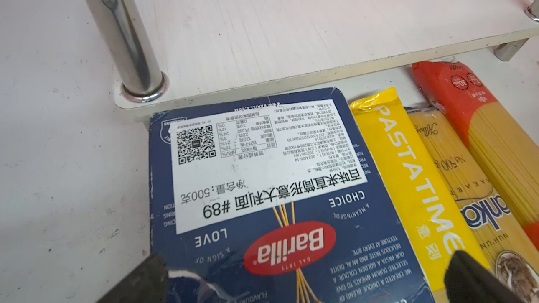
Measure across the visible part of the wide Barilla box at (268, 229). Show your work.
Actual span ≈ 14.2 cm
Endpoints: (151, 232), (402, 227)
Span in pixels = √((402 − 151)² + (232 − 227)²) = 251 px
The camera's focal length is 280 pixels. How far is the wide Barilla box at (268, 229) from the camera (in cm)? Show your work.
Distance = focal length × actual span ÷ span in pixels = 280 × 14.2 ÷ 251 = 15.8 cm
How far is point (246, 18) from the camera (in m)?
0.271
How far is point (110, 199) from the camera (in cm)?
22.0
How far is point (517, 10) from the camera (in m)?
0.369
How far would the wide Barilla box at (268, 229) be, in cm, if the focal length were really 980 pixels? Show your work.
Distance = focal length × actual span ÷ span in pixels = 980 × 14.2 ÷ 251 = 55.4 cm
